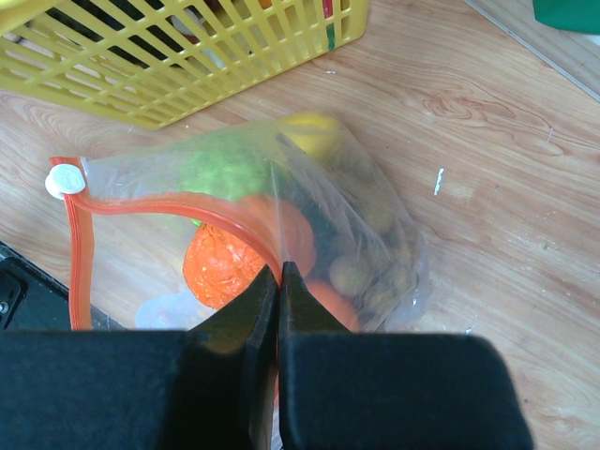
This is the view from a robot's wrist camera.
> So is point (x=561, y=42) further from the camera than 15 cm, would you say?
[A] Yes
[B] No
A
> Find the distance between point (x=106, y=114) and point (x=570, y=376).
[A] 47 cm
[B] 91 cm
[C] 25 cm
A
> If I'm looking through this camera, how far away is point (x=570, y=376)?
[A] 54 cm
[B] 31 cm
[C] 95 cm
[D] 18 cm
B
> How much distance separates the camera from point (x=133, y=277)?
[A] 60 cm
[B] 88 cm
[C] 41 cm
C
